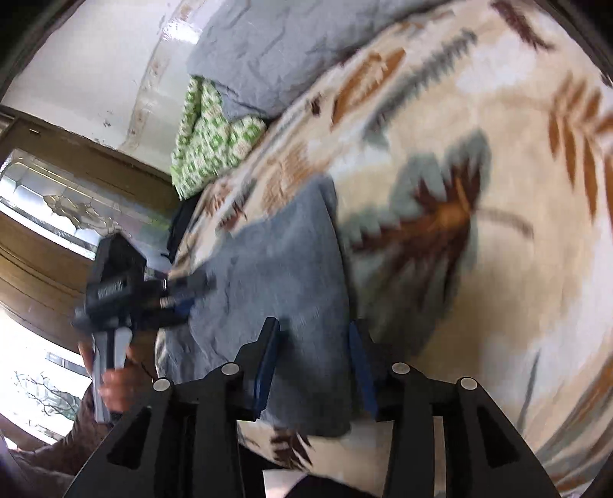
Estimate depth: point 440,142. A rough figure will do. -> The estimated depth of point 440,142 from the camera is 138 millimeters.
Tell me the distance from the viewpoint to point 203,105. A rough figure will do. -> In camera coordinates, point 203,105 has a depth of 492 millimeters.
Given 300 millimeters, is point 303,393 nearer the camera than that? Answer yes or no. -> Yes.
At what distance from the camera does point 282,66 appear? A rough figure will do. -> From the lens, point 282,66 is about 360 millimeters away.
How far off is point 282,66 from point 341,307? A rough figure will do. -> The distance from point 341,307 to point 282,66 is 495 millimeters.
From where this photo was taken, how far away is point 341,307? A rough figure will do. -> Seen from the camera, point 341,307 lies at a depth of 130 millimeters.
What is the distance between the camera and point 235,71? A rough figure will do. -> Point 235,71 lies at roughly 374 millimeters from the camera.
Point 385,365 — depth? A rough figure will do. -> The estimated depth of point 385,365 from the camera is 79 millimeters.
